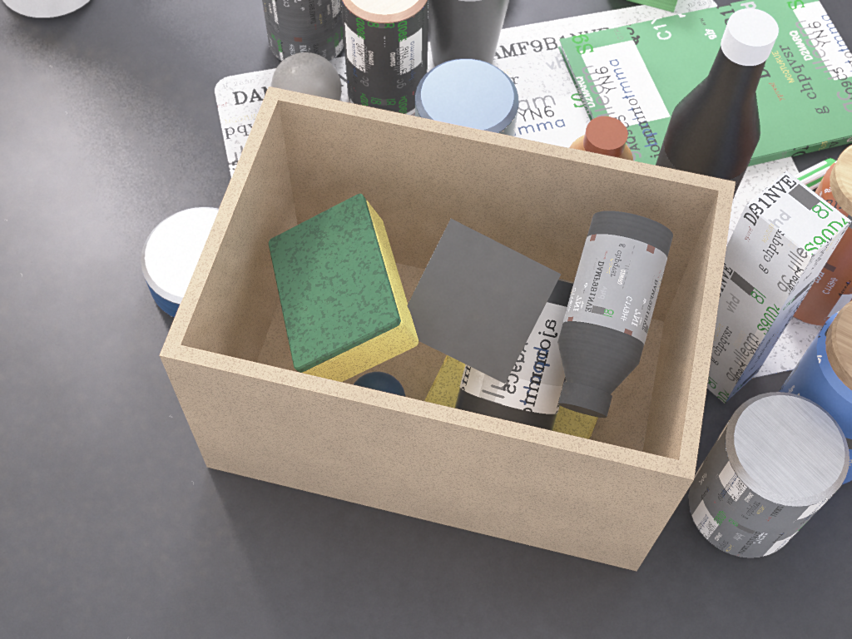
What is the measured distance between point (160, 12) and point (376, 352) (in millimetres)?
469

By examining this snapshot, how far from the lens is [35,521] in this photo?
2.485 feet

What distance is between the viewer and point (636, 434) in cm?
79.0

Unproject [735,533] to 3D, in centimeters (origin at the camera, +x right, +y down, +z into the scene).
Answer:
(19.8, 13.7, 71.9)

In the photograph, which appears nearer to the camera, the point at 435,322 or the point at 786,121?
the point at 435,322

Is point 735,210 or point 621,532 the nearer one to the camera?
point 621,532

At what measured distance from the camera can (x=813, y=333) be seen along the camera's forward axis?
83.5 centimetres

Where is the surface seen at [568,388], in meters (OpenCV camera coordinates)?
(0.085, 0.041, 0.666)

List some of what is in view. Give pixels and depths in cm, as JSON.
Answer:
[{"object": "bottle", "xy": [610, 308], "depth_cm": 65.8}, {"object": "box", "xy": [768, 276], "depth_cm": 67.4}]

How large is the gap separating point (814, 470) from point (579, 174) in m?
0.229

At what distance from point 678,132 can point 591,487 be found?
0.831 feet

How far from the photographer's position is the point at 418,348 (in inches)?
32.30

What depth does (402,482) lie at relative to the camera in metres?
0.708

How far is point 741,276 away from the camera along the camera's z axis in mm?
695

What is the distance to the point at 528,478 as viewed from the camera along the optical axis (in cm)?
65.2

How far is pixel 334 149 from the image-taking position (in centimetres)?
74.8

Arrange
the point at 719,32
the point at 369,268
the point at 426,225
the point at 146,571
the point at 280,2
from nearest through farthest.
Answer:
1. the point at 369,268
2. the point at 146,571
3. the point at 426,225
4. the point at 280,2
5. the point at 719,32

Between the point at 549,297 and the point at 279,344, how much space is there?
22.5 centimetres
